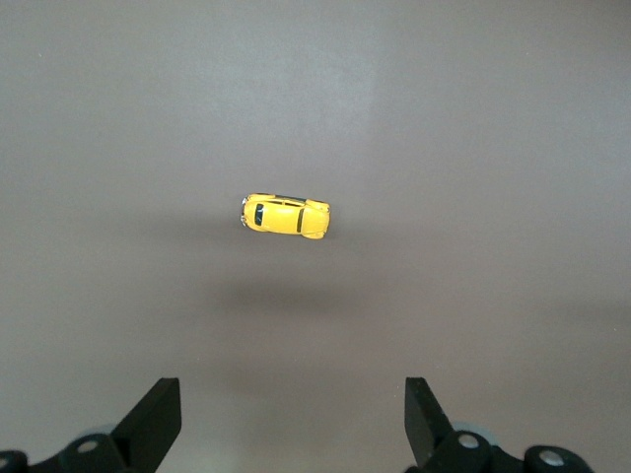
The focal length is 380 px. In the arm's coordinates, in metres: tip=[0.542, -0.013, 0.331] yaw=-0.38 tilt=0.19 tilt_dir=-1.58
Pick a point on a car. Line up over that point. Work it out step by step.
Car: pixel (284, 216)
Spot straight below the gripper: (291, 226)
Error right in the picture ≈ -0.008 m
Error up in the picture ≈ 0.013 m
Picture right, in the arm's axes = (cos(yaw), sin(yaw)) = (cos(-0.38), sin(-0.38)) = (0.929, -0.371)
Picture up, in the arm's axes = (-sin(yaw), cos(yaw)) = (0.371, 0.929)
Move = error right × picture right + error up × picture up = -0.008 × (0.929, -0.371) + 0.013 × (0.371, 0.929) = (-0.003, 0.015) m
Goal = tip + move = (0.542, -0.013) + (-0.003, 0.015) = (0.539, 0.002) m
Distance to move = √((-0.003)² + 0.015²) = 0.015 m
Already lined up (within 0.02 m)? 0.015 < 0.02, so yes
